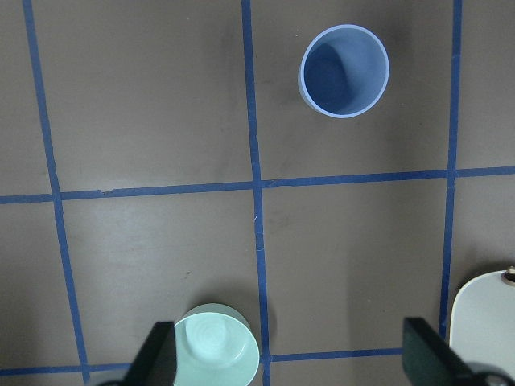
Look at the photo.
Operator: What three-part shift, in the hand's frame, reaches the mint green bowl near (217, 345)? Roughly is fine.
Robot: Left: 68 millimetres, down: 179 millimetres, forward: 315 millimetres
